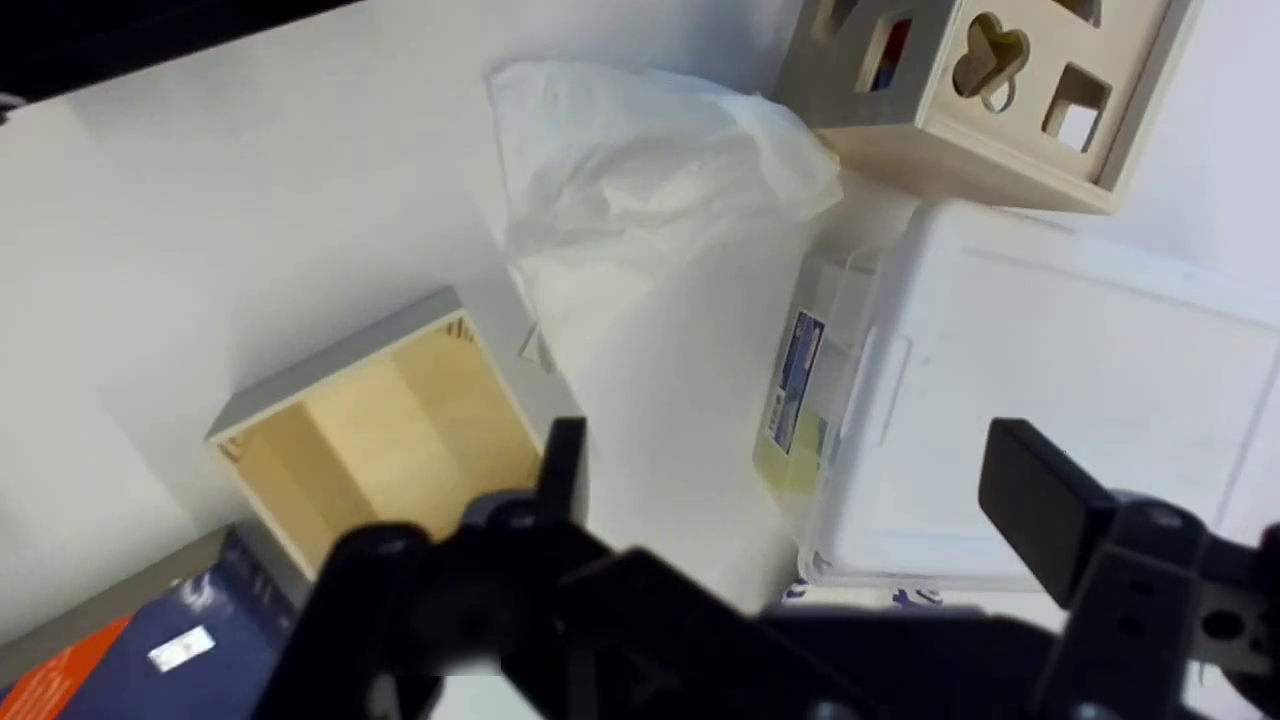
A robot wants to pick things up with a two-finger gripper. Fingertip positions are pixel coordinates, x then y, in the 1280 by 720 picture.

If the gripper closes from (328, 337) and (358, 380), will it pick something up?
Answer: Yes

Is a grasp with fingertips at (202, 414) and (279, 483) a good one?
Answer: No

